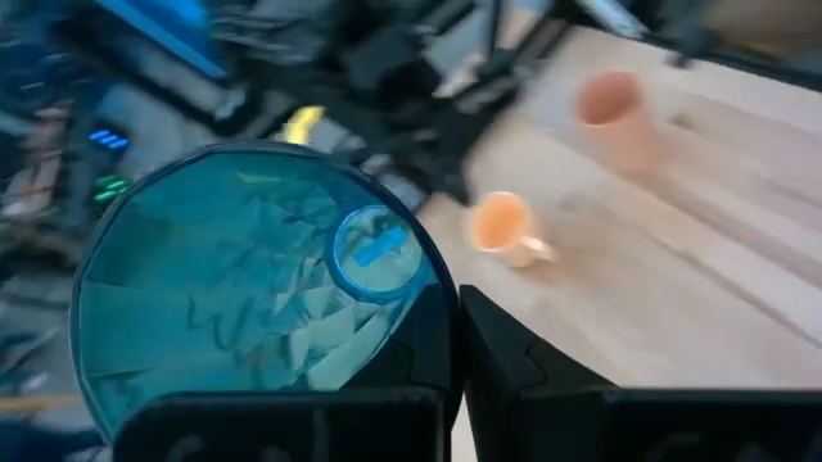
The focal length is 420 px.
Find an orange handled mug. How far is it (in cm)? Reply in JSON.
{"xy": [504, 226], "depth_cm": 59.8}
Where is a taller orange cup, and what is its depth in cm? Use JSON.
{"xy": [612, 108], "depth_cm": 51.5}
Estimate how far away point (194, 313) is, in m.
0.13
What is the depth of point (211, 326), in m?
0.13
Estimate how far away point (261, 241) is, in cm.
13.2
